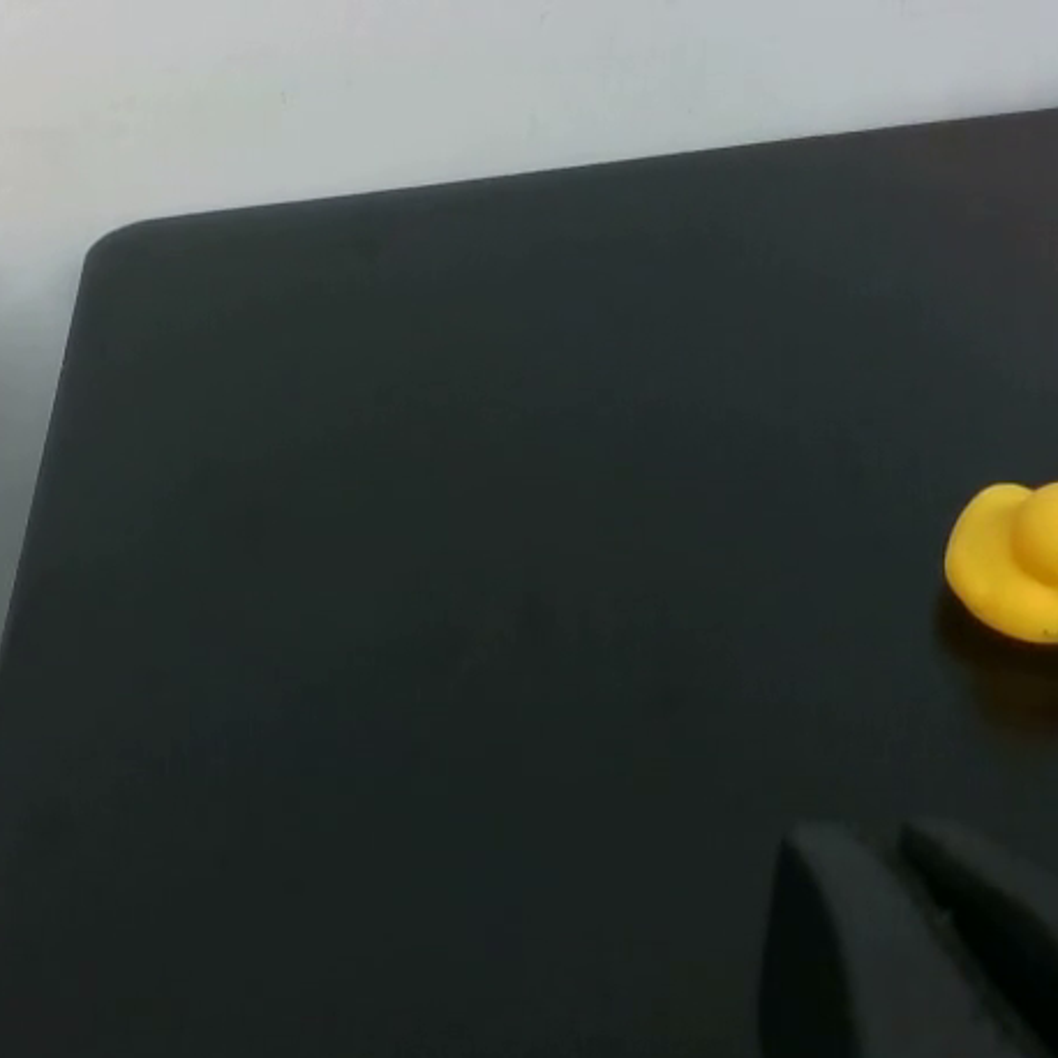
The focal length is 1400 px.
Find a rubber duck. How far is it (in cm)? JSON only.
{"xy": [1012, 544], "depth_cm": 37.4}
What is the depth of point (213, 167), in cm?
65.5
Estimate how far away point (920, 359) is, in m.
0.496
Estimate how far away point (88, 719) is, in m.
0.399
